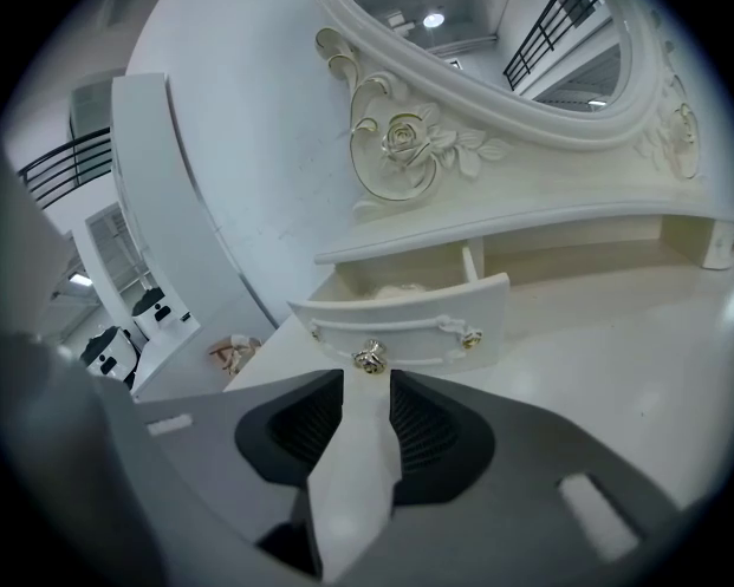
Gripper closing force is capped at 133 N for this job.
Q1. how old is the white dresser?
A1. I can't tell its age from the photo.

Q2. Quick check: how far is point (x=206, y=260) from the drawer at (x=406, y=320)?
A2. 81.6 cm

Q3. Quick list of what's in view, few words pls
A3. White dresser, open drawer, mirror, carved rose, gripper fingers, railing

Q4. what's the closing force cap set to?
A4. The closing force cap is 133 N.

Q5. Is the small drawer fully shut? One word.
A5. No

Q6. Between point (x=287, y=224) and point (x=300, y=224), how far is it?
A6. 4.9 cm

